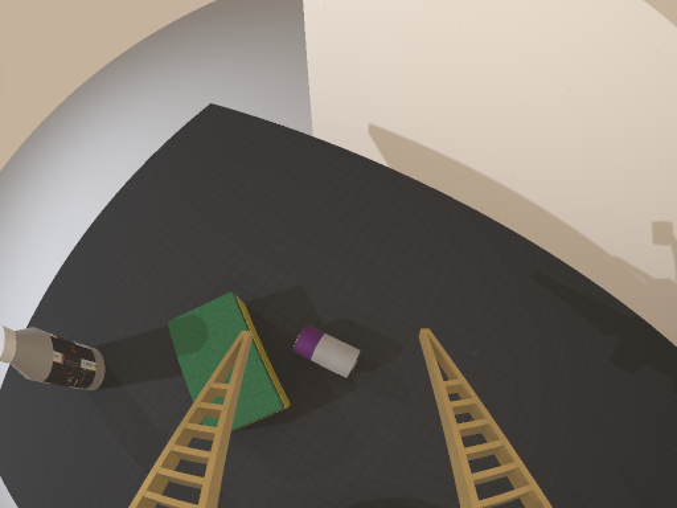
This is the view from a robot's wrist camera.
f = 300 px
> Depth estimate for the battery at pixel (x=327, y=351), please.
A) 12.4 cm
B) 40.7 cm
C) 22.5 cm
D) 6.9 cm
C)
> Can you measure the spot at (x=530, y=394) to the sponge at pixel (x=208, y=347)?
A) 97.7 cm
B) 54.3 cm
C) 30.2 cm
C)
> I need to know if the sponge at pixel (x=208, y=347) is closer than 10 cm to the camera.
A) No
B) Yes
A)
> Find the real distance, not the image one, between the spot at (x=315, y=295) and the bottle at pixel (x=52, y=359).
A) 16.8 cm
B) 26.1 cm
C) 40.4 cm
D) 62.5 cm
B)
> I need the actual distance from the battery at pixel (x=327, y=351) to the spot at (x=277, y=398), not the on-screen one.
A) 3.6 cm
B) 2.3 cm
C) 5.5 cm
C)
